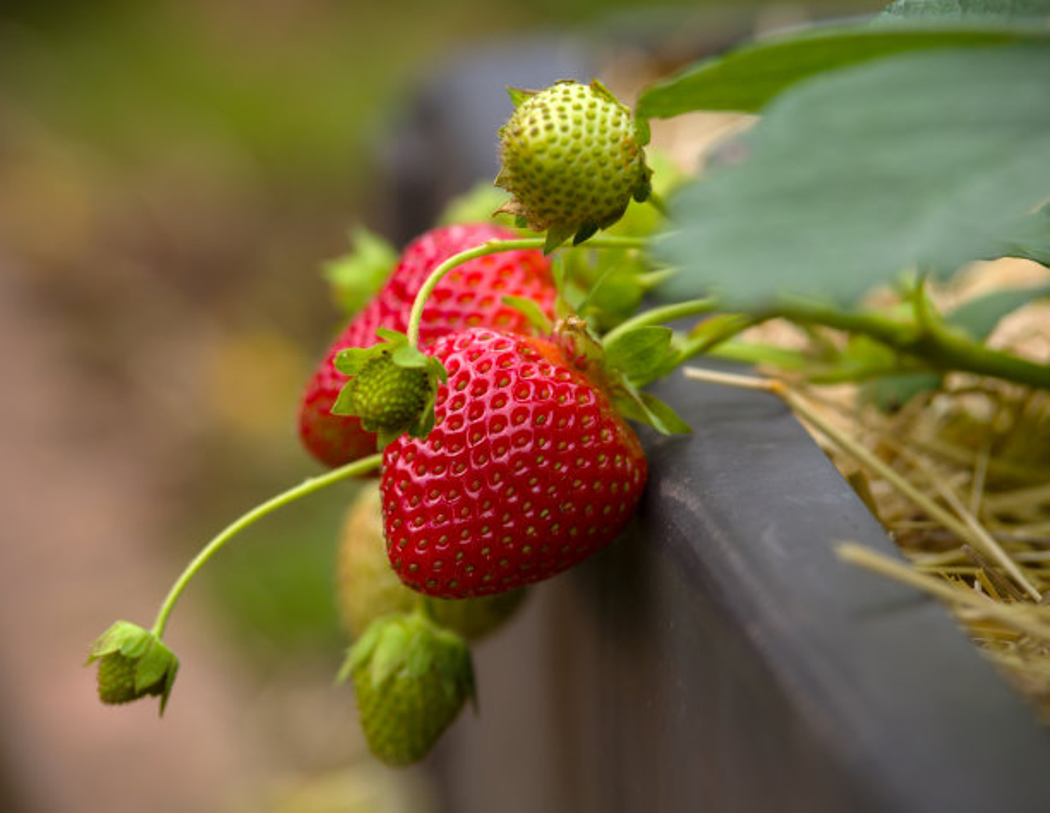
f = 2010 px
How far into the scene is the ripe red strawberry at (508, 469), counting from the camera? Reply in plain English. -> The camera's distance to the ripe red strawberry at (508, 469) comes out to 10.0 inches.
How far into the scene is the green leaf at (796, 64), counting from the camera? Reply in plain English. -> The camera's distance to the green leaf at (796, 64) comes out to 9.3 inches.
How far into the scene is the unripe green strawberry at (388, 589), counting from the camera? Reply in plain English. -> The camera's distance to the unripe green strawberry at (388, 589) comes out to 11.6 inches.
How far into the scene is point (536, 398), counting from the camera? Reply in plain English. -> The camera's distance to point (536, 398) comes out to 10.0 inches.
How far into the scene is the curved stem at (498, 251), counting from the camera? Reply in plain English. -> The camera's distance to the curved stem at (498, 251) comes out to 10.2 inches.
